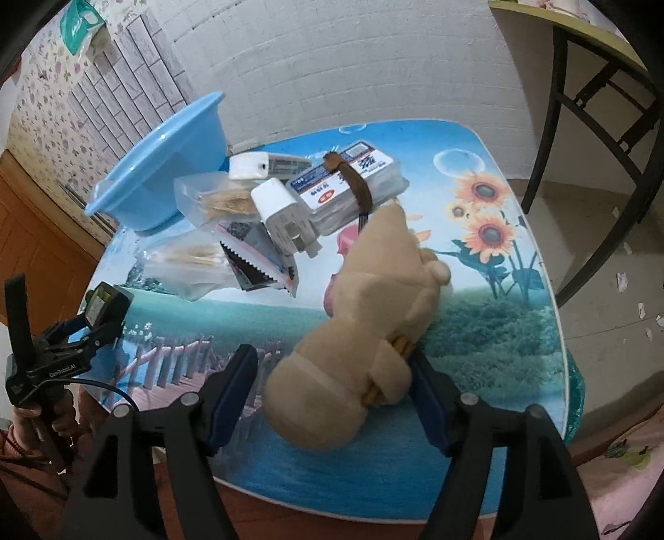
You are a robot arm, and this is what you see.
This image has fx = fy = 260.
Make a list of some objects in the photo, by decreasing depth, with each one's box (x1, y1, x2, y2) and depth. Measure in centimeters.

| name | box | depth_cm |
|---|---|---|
| blue plastic basin | [84, 92, 227, 231] | 20.3 |
| clear bag of toothpicks | [174, 171, 260, 228] | 20.0 |
| white power adapter | [229, 151, 311, 182] | 17.5 |
| brown hair clip | [322, 152, 373, 231] | 17.1 |
| clear plastic box | [286, 140, 409, 236] | 15.9 |
| white power adapter | [251, 178, 321, 258] | 15.2 |
| beige plush toy | [263, 204, 450, 450] | 9.5 |

